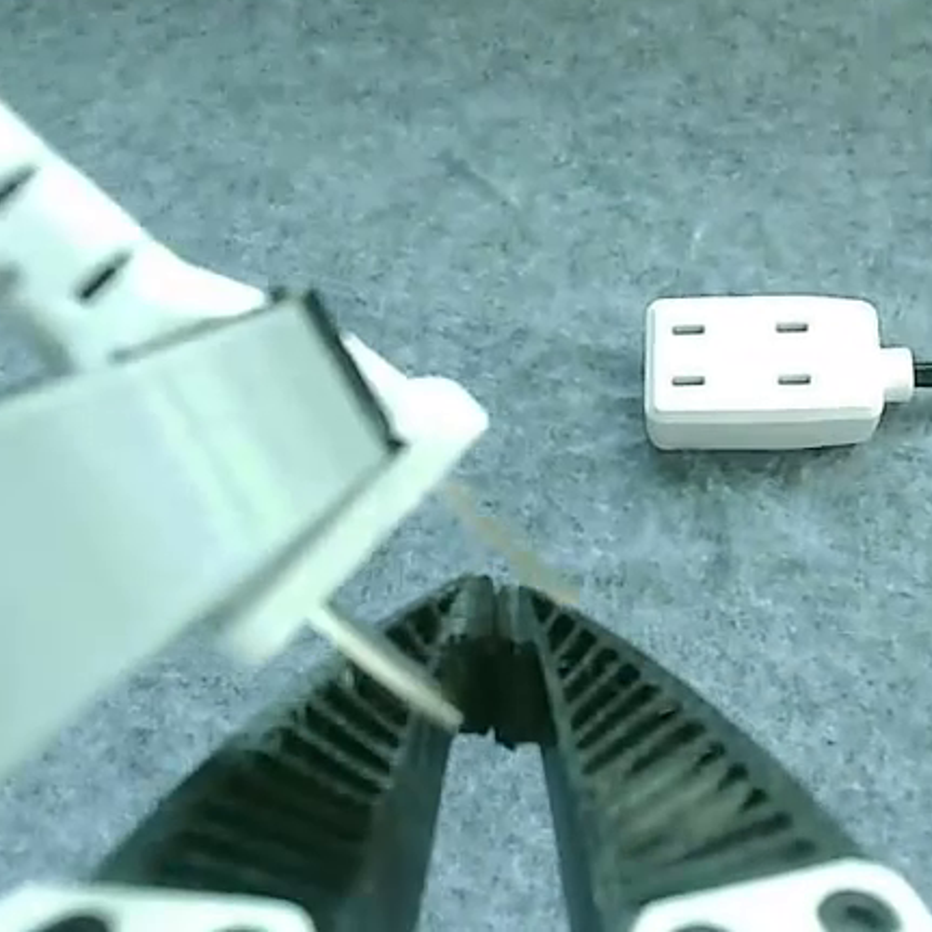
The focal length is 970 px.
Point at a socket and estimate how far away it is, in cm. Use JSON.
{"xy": [762, 375], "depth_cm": 20.4}
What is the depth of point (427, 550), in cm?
21.8
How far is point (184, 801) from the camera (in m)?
0.085
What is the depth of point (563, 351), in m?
0.236
